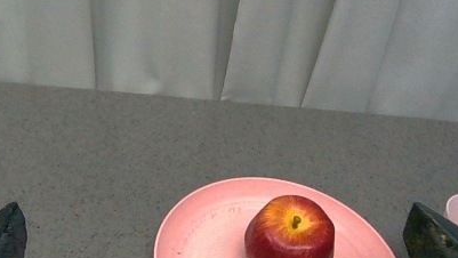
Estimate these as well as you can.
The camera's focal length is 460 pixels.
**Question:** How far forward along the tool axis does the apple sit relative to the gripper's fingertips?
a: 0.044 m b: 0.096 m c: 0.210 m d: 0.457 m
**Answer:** c

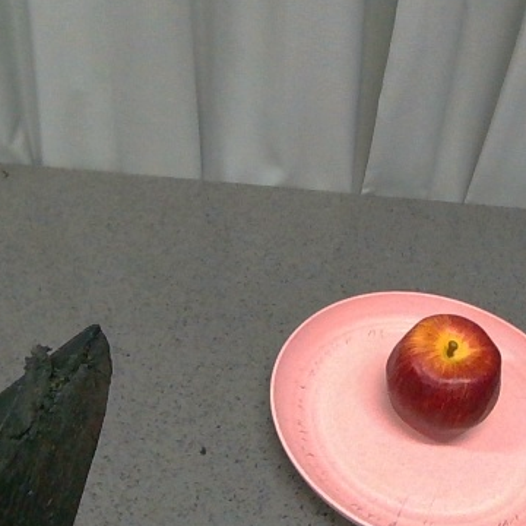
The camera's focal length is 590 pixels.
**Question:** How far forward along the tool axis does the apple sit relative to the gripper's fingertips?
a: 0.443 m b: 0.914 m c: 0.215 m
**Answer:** c

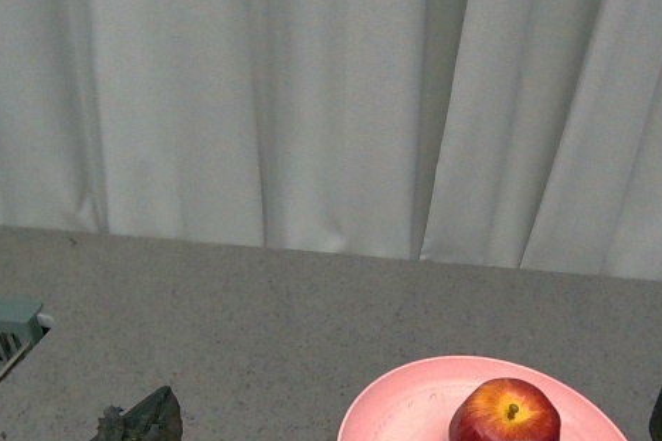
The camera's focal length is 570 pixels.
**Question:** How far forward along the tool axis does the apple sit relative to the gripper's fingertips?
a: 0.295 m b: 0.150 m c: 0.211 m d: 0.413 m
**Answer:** c

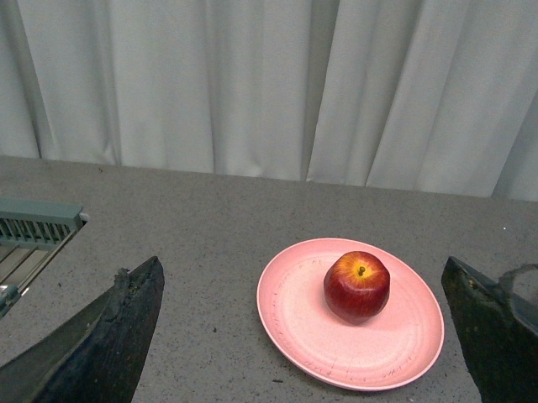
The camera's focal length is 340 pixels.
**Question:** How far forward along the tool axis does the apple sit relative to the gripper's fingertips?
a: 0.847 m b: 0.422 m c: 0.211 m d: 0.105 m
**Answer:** c

